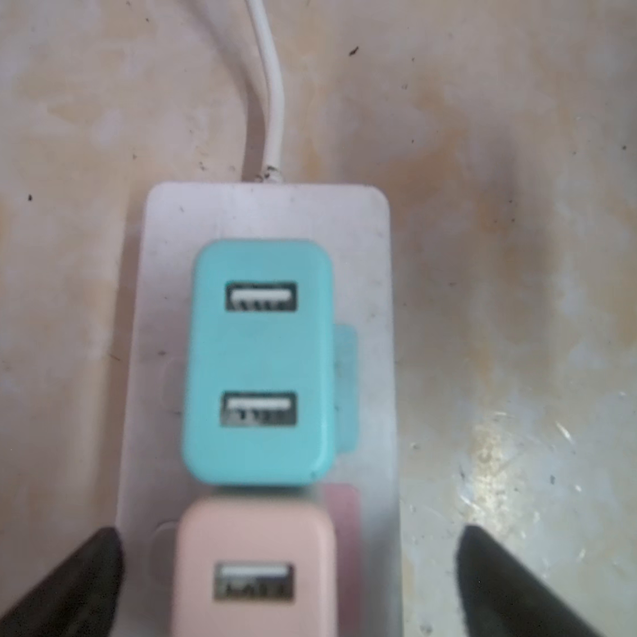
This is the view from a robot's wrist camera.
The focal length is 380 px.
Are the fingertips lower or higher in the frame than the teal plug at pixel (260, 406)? lower
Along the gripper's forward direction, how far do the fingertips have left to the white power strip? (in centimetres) 5.9
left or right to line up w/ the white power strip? right
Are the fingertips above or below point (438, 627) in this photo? above
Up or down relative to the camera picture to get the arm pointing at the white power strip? up
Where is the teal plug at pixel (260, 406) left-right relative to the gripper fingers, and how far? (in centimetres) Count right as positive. -0.4
